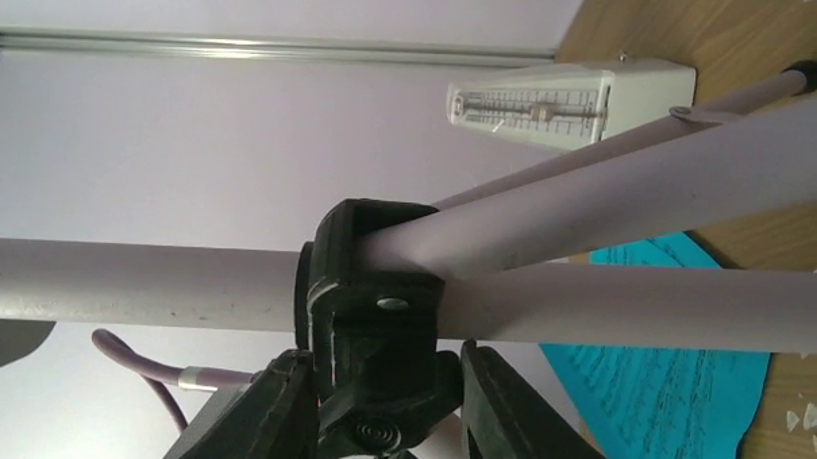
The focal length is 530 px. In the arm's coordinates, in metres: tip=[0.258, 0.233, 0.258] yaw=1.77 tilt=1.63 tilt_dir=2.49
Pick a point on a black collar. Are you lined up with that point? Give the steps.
Black collar: pixel (365, 277)
Going straight down, the gripper lands at: (423, 380)
Gap right in the picture ≈ 0.017 m (measured parallel to the ground, though from here the point appears left of the landing spot)
Gap up in the picture ≈ -0.005 m (measured parallel to the ground, though from here the point appears above the landing spot)
Picture right, in the arm's axes = (cos(yaw), sin(yaw)) = (cos(1.77), sin(1.77)) = (-0.198, 0.980)
Picture up, in the arm's axes = (-sin(yaw), cos(yaw)) = (-0.980, -0.198)
Move = gap right * picture right + gap up * picture up = 0.017 * (-0.198, 0.980) + (-0.005) * (-0.980, -0.198) = (0.002, 0.018) m
Goal = tip + move = (0.258, 0.233) + (0.002, 0.018) = (0.260, 0.251) m
Length of the move = sqrt(0.002^2 + 0.018^2) = 0.018 m
Lined up (within 0.02 m)? 0.018 < 0.02, so yes
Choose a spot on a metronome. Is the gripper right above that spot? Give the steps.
Metronome: pixel (547, 107)
Going straight down, the gripper lands at: (423, 380)
Gap right in the picture ≈ 0.256 m
Gap up in the picture ≈ 0.297 m
Picture right, in the arm's axes = (cos(yaw), sin(yaw)) = (cos(1.77), sin(1.77)) = (-0.198, 0.980)
Picture up, in the arm's axes = (-sin(yaw), cos(yaw)) = (-0.980, -0.198)
Move = gap right * picture right + gap up * picture up = 0.256 * (-0.198, 0.980) + 0.297 * (-0.980, -0.198) = (-0.342, 0.192) m
Goal = tip + move = (0.258, 0.233) + (-0.342, 0.192) = (-0.084, 0.425) m
Length of the move = sqrt((-0.342)^2 + 0.192^2) = 0.392 m
Lined up (within 0.02 m)? 0.392 >= 0.02, so no
